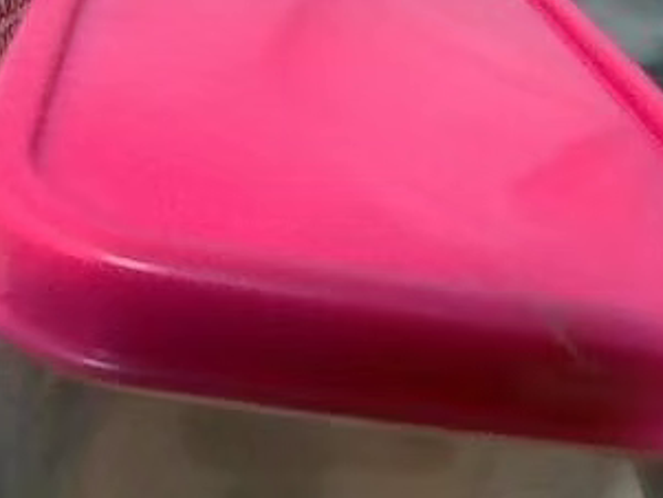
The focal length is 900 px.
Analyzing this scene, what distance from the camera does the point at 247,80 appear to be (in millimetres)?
72

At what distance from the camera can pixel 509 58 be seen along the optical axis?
90 mm

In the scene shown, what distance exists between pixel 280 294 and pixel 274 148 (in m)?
0.02

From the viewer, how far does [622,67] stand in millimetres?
91

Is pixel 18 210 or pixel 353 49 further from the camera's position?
pixel 353 49

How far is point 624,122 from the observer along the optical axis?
0.08m

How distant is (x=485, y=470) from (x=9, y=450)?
0.116ft

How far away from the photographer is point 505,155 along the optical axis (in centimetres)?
7.3

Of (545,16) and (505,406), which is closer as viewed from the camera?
(505,406)

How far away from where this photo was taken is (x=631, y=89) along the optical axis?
0.09 metres

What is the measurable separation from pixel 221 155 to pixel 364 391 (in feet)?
0.06

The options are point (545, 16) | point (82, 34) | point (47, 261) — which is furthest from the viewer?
point (545, 16)

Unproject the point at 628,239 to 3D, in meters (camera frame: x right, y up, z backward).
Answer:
(0.021, 0.001, -0.067)

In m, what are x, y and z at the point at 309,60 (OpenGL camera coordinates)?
(-0.002, 0.017, -0.079)

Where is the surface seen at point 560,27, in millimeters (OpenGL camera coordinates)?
(25, 24, -100)

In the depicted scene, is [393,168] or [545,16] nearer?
[393,168]

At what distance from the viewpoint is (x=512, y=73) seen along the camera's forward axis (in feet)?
0.29

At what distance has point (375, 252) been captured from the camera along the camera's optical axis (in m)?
0.06

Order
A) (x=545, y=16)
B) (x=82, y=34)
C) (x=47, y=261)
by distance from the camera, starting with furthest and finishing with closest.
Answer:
1. (x=545, y=16)
2. (x=82, y=34)
3. (x=47, y=261)

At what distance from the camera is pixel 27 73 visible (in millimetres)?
63

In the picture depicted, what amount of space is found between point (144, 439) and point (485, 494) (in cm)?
2.7

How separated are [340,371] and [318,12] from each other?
0.153ft
